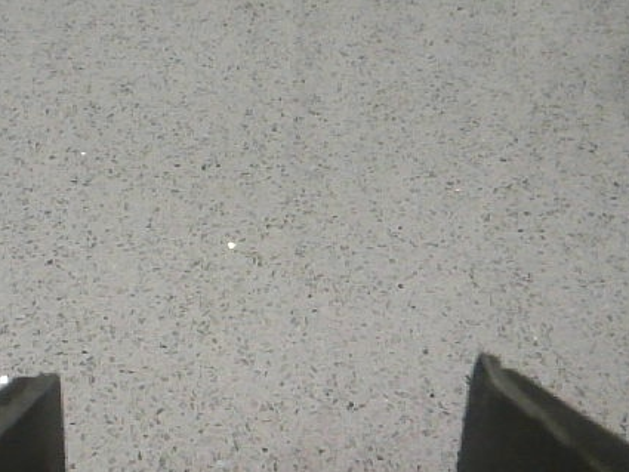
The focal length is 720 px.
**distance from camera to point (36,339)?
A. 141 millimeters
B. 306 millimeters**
B

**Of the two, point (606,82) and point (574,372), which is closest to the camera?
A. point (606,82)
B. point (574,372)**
B

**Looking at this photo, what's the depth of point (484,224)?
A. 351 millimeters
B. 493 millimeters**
A

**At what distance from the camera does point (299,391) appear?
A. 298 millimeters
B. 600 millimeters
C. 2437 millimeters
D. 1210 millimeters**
A

